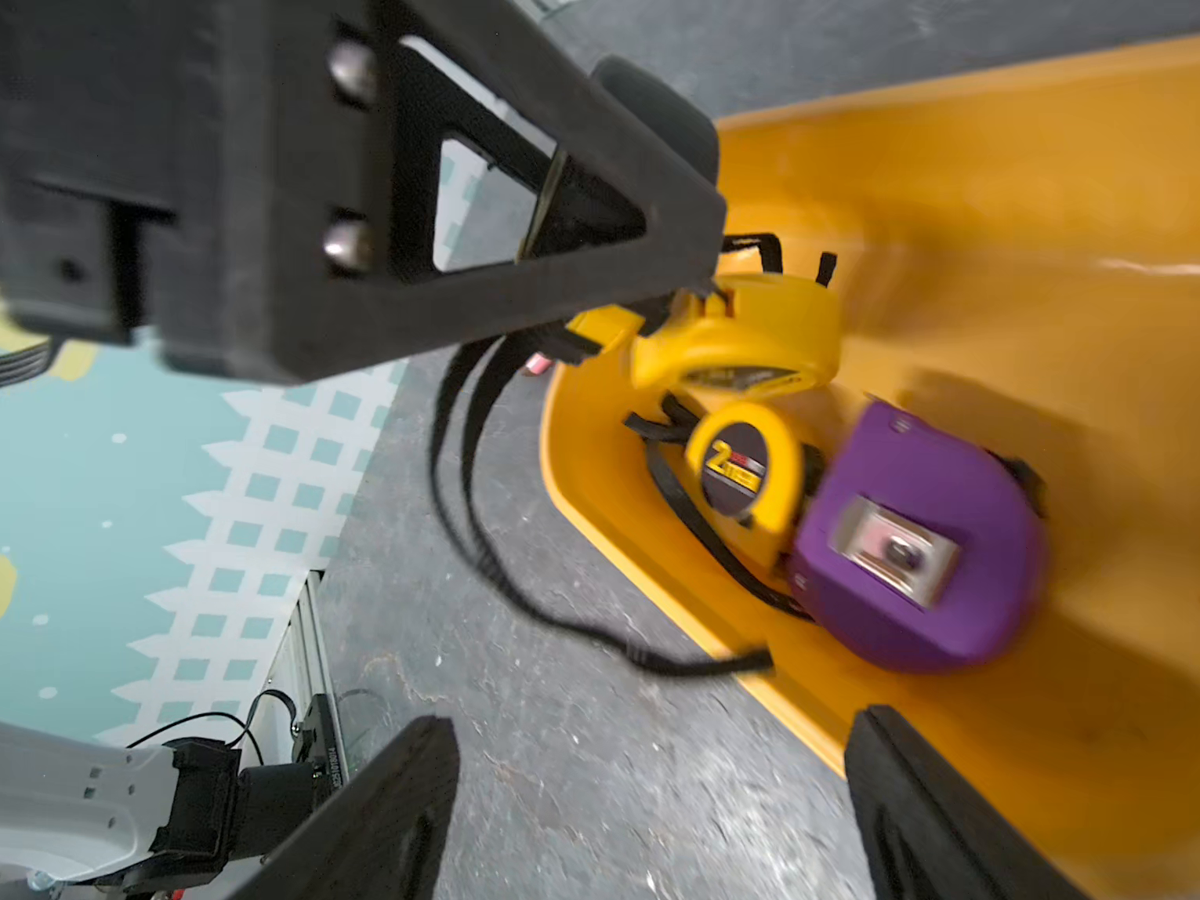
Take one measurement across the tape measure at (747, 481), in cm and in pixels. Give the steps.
Physical size ~ 4.8 cm
Edge pixels: (711, 522), (793, 431)
Size in pixels = sqrt((793 - 711)**2 + (522 - 431)**2) = 122 px
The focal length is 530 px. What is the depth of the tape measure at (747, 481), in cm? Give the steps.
Depth = focal length * physical size / size in pixels = 530 * 4.8 / 122 = 20.9 cm
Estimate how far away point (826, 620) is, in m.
0.171
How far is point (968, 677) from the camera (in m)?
0.162
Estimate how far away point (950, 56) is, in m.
0.223
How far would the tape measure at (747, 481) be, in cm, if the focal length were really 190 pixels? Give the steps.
Depth = focal length * physical size / size in pixels = 190 * 4.8 / 122 = 7.5 cm
